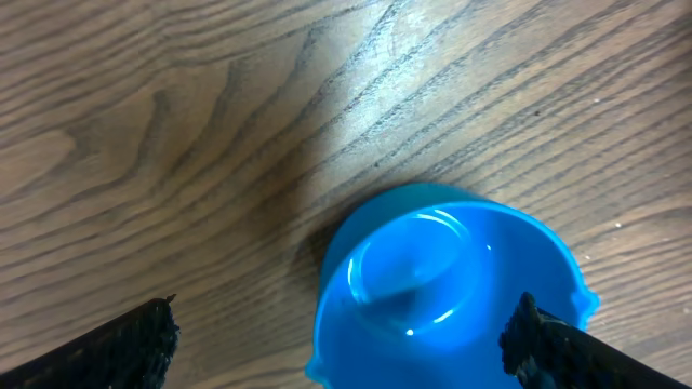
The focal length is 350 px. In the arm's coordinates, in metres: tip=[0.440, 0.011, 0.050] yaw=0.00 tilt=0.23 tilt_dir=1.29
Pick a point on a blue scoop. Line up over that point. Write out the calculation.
Blue scoop: pixel (438, 254)
Going straight down, the gripper lands at: (337, 256)
Gap right in the image ~ 0.045 m
Gap up in the image ~ -0.006 m
Image right, in the arm's axes = (cos(yaw), sin(yaw)) = (cos(0.00), sin(0.00)) = (1.000, 0.000)
Image up, in the arm's axes = (-sin(yaw), cos(yaw)) = (0.000, 1.000)
Move = gap right * image right + gap up * image up = 0.045 * (1.000, 0.000) + (-0.006) * (0.000, 1.000) = (0.045, -0.006) m
Goal = tip + move = (0.440, 0.011) + (0.045, -0.006) = (0.485, 0.005) m
Distance to move = sqrt(0.045**2 + (-0.006)**2) = 0.045 m
Already lined up (within 0.02 m)? 0.045 >= 0.02, so no
